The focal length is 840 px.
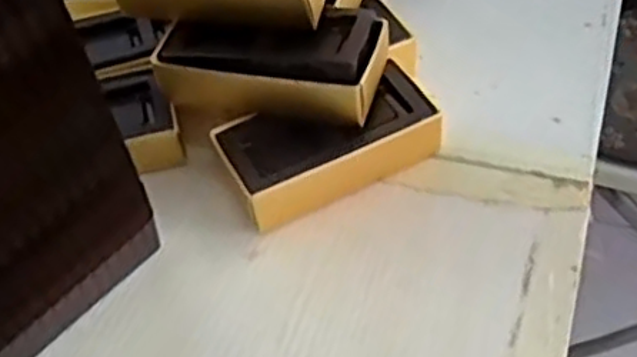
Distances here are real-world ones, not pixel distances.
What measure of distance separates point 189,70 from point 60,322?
14.3 centimetres

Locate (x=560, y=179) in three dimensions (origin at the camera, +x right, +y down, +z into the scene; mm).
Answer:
(132, 0, 453)

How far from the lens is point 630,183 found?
0.846m

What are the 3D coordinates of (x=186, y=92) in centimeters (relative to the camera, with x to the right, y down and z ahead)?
(-7.2, -4.7, 46.1)

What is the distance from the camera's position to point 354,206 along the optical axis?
45.7 centimetres

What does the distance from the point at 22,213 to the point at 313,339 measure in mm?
145

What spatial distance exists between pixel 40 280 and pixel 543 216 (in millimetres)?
253

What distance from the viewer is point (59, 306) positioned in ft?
1.345

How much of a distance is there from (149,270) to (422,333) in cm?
14.5

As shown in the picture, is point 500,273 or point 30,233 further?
point 500,273

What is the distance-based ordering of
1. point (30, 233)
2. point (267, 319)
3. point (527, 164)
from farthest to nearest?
point (527, 164) → point (267, 319) → point (30, 233)

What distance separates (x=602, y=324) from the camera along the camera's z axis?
1.242 meters

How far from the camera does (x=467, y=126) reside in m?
0.479

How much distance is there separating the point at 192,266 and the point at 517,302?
0.167 metres

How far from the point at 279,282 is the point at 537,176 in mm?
153

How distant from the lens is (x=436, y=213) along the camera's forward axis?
1.483 feet

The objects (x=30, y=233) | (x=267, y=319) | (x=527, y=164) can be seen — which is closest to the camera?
(x=30, y=233)

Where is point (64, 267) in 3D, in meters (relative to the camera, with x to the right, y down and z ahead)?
(-0.119, 0.042, 0.401)

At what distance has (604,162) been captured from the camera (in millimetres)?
839

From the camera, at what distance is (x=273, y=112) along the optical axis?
0.451 metres

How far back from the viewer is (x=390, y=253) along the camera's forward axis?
43.5cm

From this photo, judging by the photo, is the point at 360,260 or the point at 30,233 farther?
the point at 360,260
